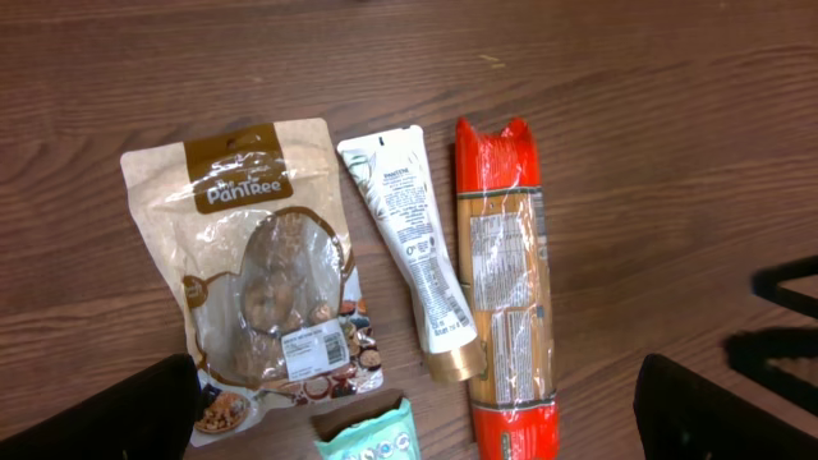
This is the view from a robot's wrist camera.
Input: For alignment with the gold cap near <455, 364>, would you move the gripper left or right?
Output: right
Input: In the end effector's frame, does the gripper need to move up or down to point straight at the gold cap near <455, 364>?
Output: down
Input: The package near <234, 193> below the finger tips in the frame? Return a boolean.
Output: false
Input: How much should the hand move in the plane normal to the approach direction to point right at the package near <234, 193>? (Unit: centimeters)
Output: 13.2 cm to the left, then 3.9 cm down
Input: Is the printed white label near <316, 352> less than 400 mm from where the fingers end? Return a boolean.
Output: true
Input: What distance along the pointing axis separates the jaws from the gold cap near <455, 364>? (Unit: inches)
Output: about 6.7 in
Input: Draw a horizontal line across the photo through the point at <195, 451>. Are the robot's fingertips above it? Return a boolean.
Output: true
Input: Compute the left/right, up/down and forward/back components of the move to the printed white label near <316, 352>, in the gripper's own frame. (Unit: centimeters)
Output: 7.4 cm to the left, then 15.5 cm down, then 17.8 cm forward
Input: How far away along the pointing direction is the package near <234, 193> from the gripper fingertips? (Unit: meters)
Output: about 0.219 m
